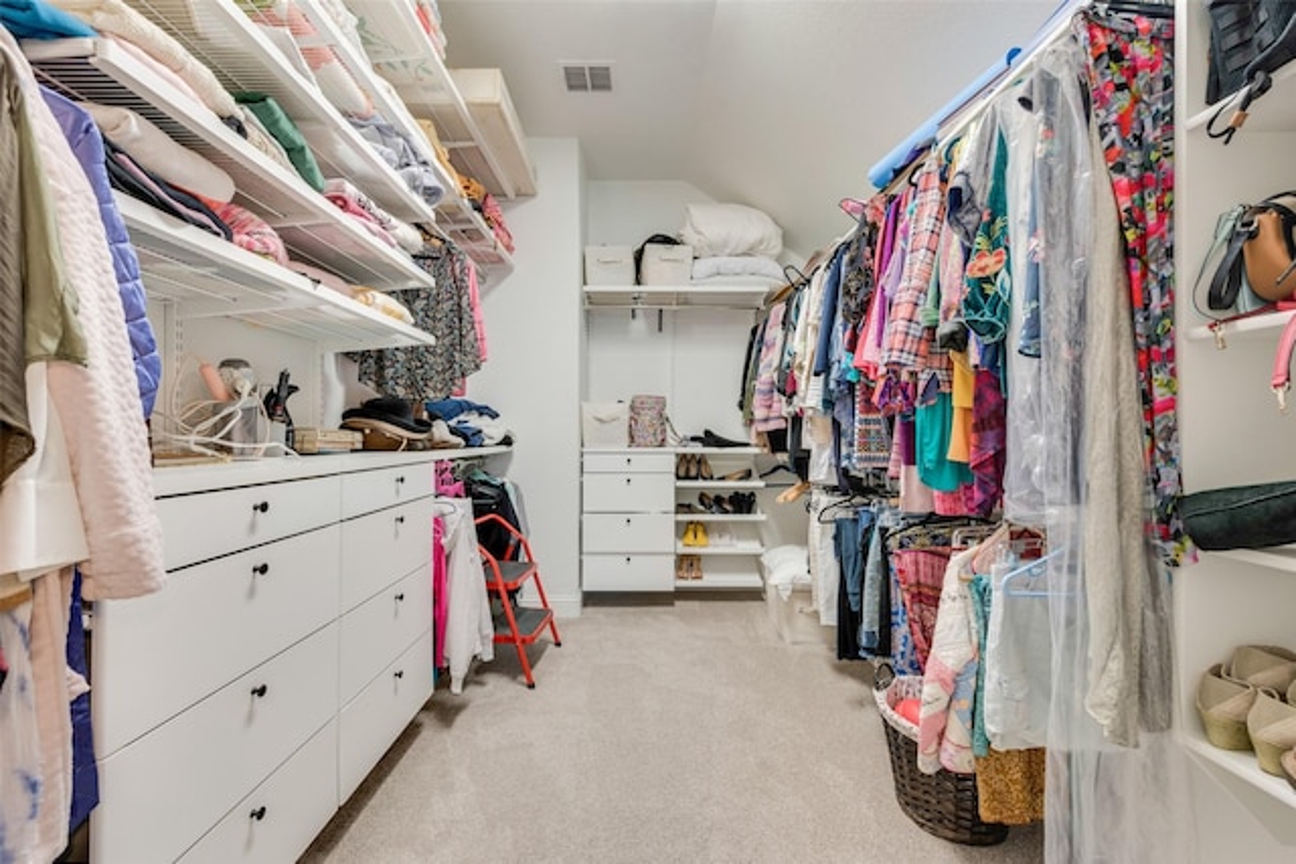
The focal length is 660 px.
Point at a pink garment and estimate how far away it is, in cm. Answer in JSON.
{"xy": [98, 383], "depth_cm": 91.2}
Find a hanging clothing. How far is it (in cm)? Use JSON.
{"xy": [1145, 229], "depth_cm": 120.3}
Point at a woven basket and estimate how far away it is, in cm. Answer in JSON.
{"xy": [934, 790], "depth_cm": 166.5}
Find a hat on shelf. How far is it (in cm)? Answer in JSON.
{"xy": [387, 423], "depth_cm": 226.0}
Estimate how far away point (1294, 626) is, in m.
1.218
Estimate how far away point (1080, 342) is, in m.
1.228
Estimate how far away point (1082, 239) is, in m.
1.214
